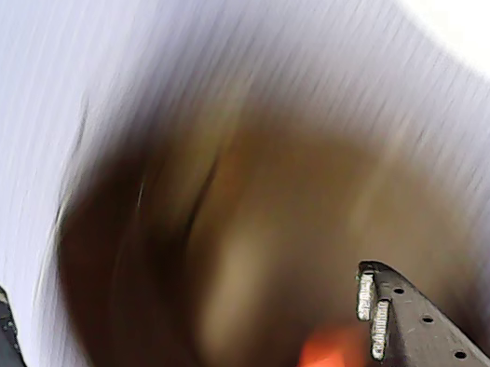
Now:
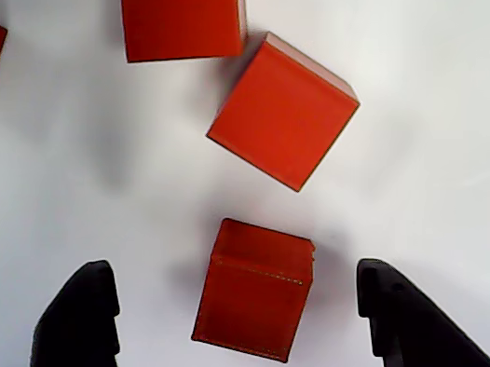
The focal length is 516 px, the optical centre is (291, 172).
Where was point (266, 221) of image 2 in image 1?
out of view
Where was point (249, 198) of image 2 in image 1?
out of view
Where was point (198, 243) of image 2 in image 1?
out of view
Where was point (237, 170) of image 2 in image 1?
out of view
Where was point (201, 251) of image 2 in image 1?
out of view
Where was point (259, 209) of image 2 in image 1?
out of view
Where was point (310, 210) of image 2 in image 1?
out of view
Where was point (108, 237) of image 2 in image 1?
out of view
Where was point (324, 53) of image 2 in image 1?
out of view
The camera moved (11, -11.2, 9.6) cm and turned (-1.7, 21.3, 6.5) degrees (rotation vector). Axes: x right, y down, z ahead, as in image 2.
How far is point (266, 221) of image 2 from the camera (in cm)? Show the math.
In image 1: out of view, so can't triangulate
Depth by eye ≈ 12.2 cm
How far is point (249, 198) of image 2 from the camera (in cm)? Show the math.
In image 1: out of view, so can't triangulate
Depth by eye ≈ 12.0 cm
